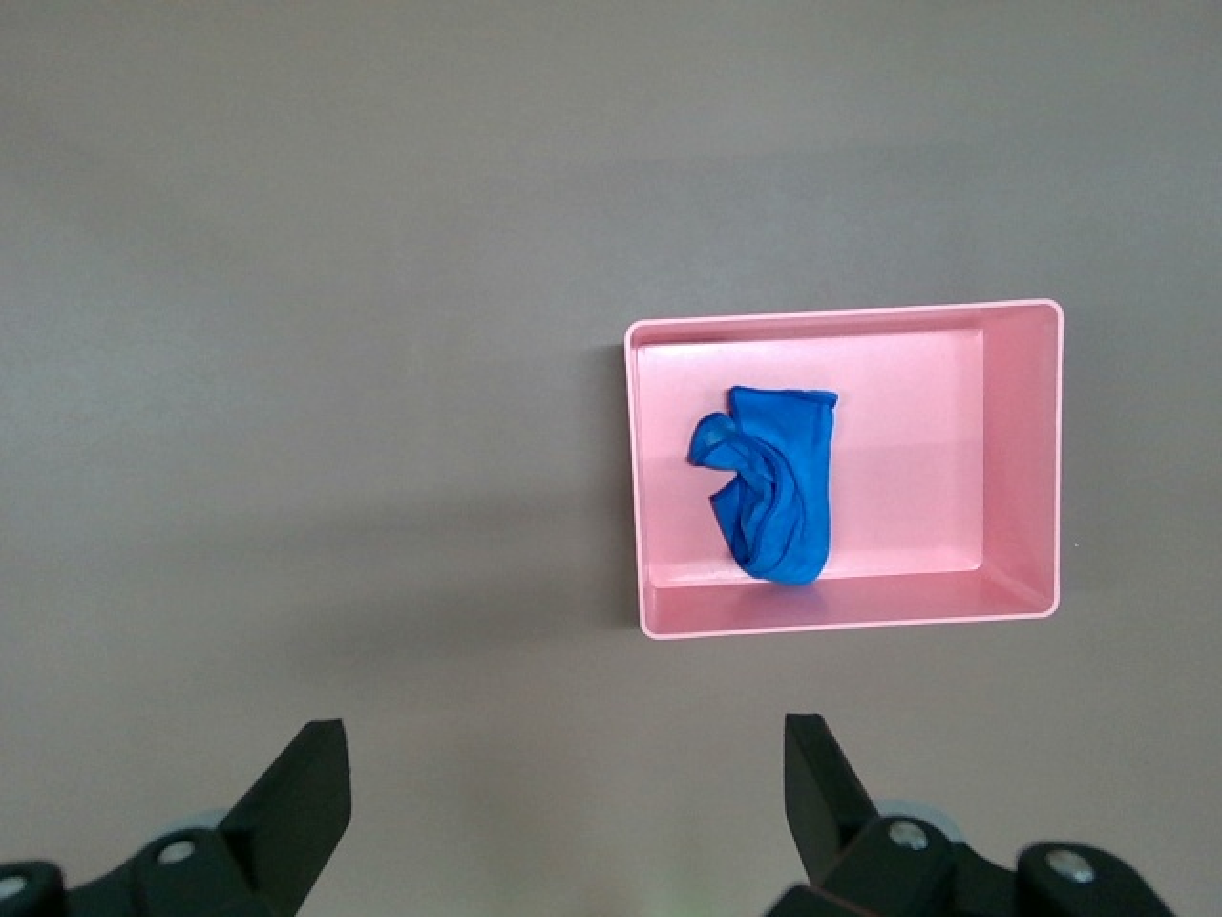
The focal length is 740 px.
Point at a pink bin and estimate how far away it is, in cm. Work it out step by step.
Location: (948, 411)
Edge pixels: (635, 480), (1058, 458)
Span in pixels = √((1058 − 635)² + (480 − 458)²) = 424 px
Actual span ≈ 33.5 cm
Depth = focal length × actual span ÷ span in pixels = 740 × 33.5 ÷ 424 = 58.5 cm
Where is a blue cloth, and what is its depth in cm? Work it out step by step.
Location: (774, 434)
Edge pixels: (755, 576), (765, 391)
Span in pixels = √((765 − 755)² + (576 − 391)²) = 185 px
Actual span ≈ 15.9 cm
Depth = focal length × actual span ÷ span in pixels = 740 × 15.9 ÷ 185 = 63.6 cm
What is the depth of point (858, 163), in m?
0.615
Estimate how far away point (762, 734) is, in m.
0.678
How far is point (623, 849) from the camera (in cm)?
69.4
